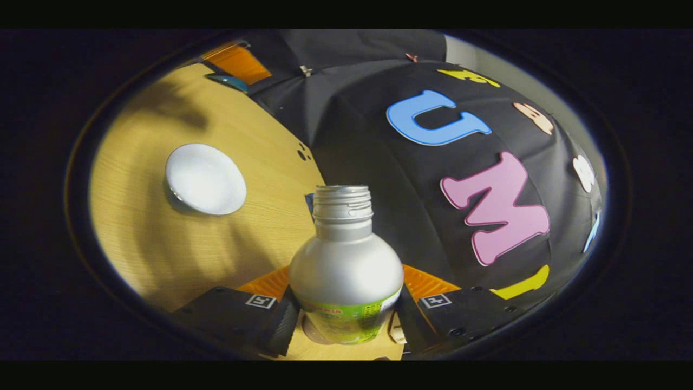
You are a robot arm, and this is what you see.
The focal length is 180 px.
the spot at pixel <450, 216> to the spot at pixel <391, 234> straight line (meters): 0.19
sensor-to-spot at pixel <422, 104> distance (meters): 0.53
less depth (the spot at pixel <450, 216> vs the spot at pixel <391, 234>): spot at pixel <450, 216>
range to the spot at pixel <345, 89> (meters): 0.64
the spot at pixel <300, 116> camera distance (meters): 0.70
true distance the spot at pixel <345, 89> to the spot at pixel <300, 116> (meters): 0.26
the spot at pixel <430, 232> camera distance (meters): 0.47
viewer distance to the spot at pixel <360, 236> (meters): 0.09
